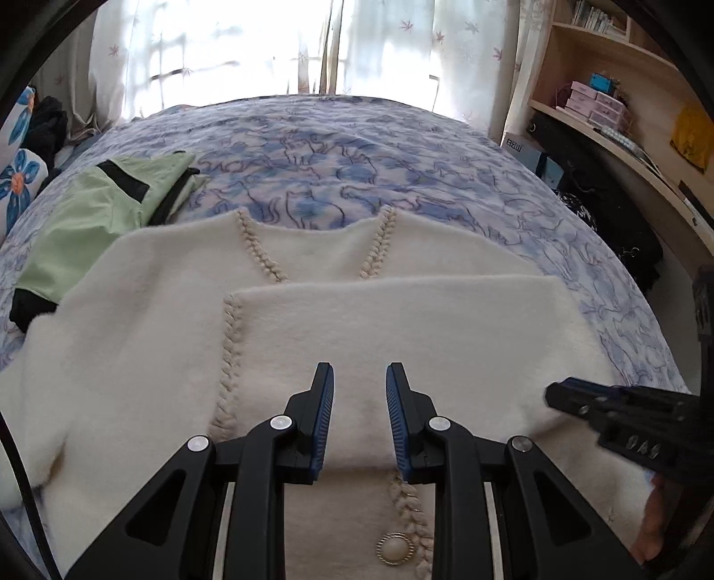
For pixel (x=362, y=454) versus pixel (x=278, y=343), the deeper object is pixel (x=278, y=343).
The image puts pixel (x=479, y=430) at a depth of 17.0 cm.
The direct distance between pixel (x=274, y=75) and pixel (x=362, y=454) works out to 126.3 cm.
The distance from the camera to pixel (x=274, y=75) is 80.4 cm.
The camera's distance to pixel (x=442, y=224) comes out to 33.1 cm.
Relative to the camera, pixel (x=337, y=283) sits at a depth of 25.1 cm.
Measured in 3D, the distance from pixel (x=442, y=224) to pixel (x=278, y=343) is 25.4 cm.
